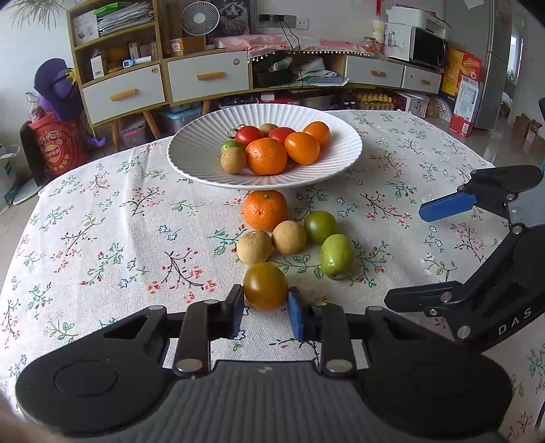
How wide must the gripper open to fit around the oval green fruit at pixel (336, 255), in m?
0.025 meters

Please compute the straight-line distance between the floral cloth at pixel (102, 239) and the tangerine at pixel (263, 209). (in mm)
161 millimeters

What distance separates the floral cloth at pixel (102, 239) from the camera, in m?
0.213 meters

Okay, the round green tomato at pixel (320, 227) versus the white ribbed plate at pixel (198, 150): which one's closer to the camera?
the round green tomato

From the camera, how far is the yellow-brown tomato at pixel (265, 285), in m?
0.147 meters

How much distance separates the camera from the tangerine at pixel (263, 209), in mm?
201 millimeters

